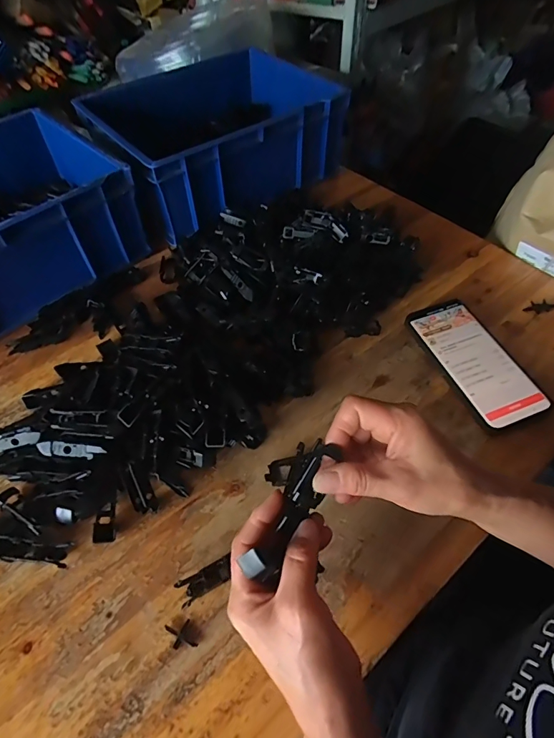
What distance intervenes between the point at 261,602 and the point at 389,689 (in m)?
0.23

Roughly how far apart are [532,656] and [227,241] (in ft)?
1.61

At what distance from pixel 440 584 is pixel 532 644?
0.11m

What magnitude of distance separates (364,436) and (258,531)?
9.8cm

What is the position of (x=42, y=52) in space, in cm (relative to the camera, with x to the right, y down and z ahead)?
(-80.6, -109.0, 140.6)

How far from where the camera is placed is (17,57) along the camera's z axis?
54.38 inches

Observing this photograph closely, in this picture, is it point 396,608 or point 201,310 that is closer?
point 396,608

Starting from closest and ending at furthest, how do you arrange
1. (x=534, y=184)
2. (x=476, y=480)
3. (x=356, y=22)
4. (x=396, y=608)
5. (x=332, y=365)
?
(x=476, y=480)
(x=396, y=608)
(x=332, y=365)
(x=534, y=184)
(x=356, y=22)

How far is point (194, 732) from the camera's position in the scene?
0.916 ft

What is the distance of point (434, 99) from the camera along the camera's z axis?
1.25 meters

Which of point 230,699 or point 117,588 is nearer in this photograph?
point 230,699

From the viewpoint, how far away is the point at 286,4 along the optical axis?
1.06 metres

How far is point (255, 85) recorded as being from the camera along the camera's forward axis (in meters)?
0.71

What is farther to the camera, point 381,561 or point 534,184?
point 534,184

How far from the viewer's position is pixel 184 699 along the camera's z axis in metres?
0.29

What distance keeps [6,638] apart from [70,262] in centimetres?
39.4

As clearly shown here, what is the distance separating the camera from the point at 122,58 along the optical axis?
0.86 metres

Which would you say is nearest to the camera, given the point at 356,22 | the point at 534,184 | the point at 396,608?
the point at 396,608

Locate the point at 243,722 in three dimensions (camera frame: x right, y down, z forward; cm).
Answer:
(-2.3, 24.4, 28.2)

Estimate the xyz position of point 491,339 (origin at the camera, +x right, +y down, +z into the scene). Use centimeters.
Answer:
(24.2, -3.3, 46.1)

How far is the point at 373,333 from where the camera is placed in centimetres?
48.8

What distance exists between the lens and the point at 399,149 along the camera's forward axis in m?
1.26

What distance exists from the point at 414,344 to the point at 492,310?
122mm
